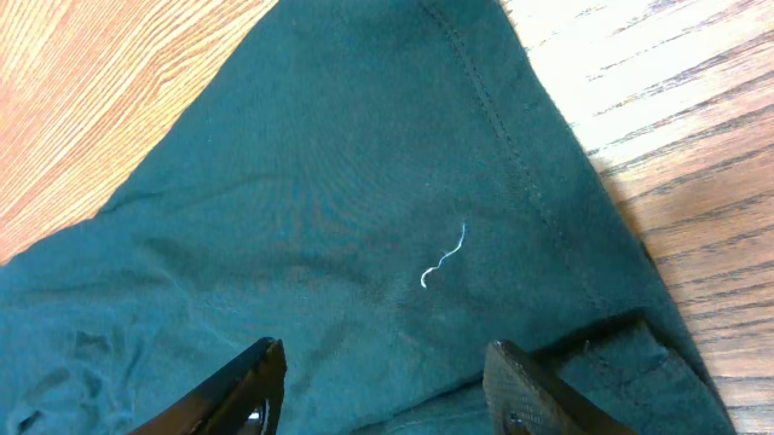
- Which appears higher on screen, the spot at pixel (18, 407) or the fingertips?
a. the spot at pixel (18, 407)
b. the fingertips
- b
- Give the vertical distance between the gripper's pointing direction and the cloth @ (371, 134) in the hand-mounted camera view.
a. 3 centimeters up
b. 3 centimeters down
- a
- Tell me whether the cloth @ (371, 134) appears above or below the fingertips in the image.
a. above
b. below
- a
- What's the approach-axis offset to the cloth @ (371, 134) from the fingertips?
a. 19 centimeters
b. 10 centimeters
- b
